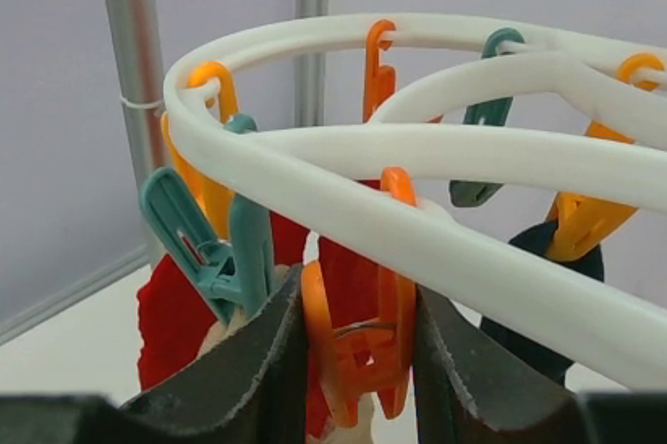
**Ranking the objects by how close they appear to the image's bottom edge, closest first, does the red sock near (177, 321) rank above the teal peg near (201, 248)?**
yes

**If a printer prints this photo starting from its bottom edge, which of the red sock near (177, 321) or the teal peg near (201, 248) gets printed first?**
the red sock

